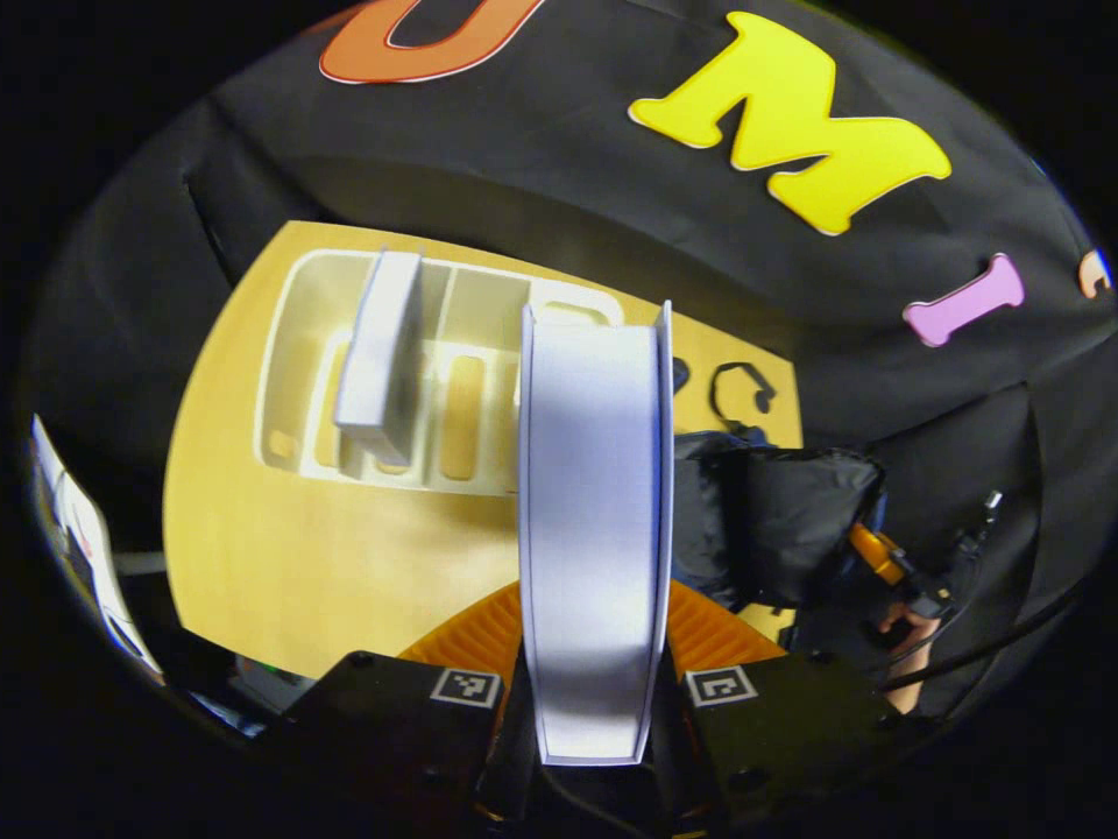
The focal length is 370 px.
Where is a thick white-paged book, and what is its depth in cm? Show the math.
Position in the image: (593, 524)
Opposite edges: (519, 541), (670, 541)
Size in the image = 670 - 519 = 151 px
Real size ~ 4.0 cm
Distance = focal length * real size / size in the image = 370 * 4.0 / 151 = 9.8 cm
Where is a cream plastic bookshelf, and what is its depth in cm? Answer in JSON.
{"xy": [319, 339], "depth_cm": 34.8}
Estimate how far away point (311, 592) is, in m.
0.297
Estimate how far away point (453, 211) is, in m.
0.404
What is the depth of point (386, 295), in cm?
21.2
